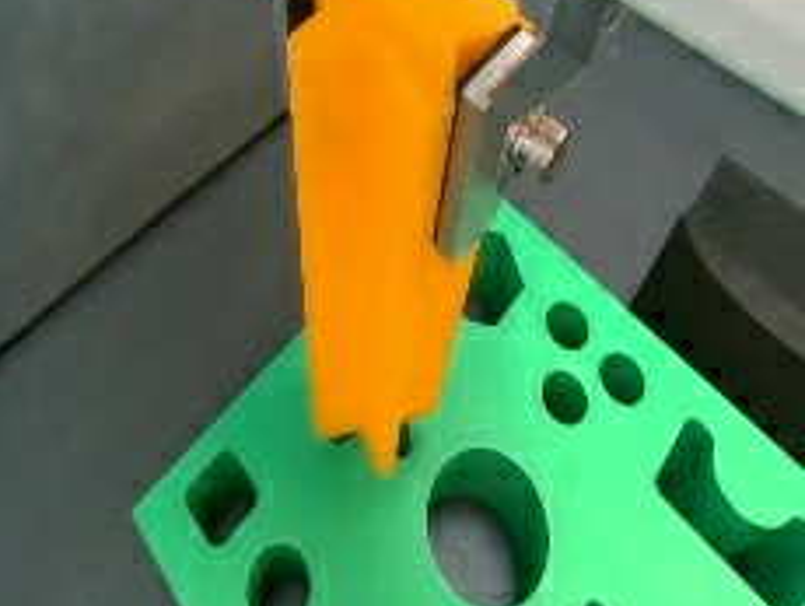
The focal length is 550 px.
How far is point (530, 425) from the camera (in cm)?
25.8
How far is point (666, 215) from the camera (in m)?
0.382
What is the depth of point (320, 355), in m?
0.187
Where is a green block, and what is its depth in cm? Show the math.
Location: (274, 544)
Endpoints: (187, 453), (782, 453)
Span in the image = 782 − 187 = 595 px
Physical span ≈ 27.5 cm
Distance from the camera = focal length × physical span / span in the image = 550 × 27.5 / 595 = 25.4 cm
